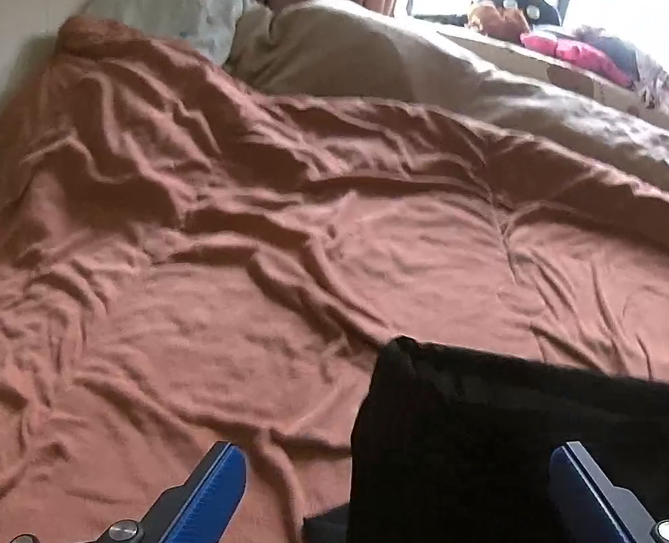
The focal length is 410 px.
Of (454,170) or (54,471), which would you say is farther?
(454,170)

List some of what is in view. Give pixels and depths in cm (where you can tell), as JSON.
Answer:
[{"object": "rumpled tan duvet", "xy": [391, 63], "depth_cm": 76.8}, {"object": "rust-orange bedspread", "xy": [257, 241], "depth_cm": 41.9}, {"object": "pale pillow", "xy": [171, 12], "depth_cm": 67.5}, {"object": "garment", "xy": [523, 467]}]

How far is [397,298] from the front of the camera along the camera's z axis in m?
0.379

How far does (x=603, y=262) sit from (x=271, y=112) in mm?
544

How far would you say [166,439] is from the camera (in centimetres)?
23.9

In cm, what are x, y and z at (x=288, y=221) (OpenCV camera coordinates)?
(-5.2, -5.6, 45.4)

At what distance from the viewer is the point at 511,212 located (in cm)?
54.8

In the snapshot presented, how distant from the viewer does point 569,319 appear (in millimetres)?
371

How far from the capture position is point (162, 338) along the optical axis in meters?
0.314

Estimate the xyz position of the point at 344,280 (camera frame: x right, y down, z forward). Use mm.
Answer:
(10, 9, 392)

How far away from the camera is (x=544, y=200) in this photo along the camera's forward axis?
1.856ft

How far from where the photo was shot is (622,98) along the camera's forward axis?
1.147m

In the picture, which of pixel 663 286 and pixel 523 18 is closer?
pixel 663 286

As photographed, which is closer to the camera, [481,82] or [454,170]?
[454,170]

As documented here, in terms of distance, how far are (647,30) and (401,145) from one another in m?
2.037

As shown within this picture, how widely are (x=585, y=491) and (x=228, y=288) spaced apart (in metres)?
0.341

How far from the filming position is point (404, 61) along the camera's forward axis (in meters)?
0.776

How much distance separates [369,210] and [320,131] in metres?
0.203
